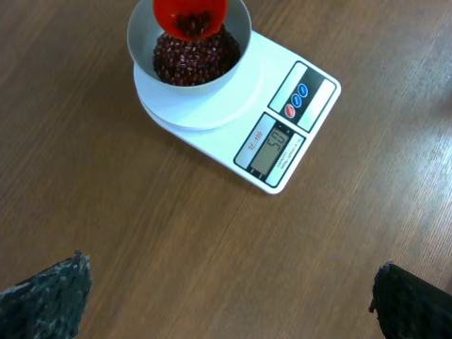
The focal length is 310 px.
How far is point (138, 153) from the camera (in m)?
0.360
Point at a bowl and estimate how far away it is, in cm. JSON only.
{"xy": [145, 29], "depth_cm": 31.6}
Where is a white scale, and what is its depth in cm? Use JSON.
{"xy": [251, 122], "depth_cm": 33.8}
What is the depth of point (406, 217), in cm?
33.6
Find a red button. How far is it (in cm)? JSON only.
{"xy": [289, 109], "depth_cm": 34.3}
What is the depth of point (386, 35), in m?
0.378
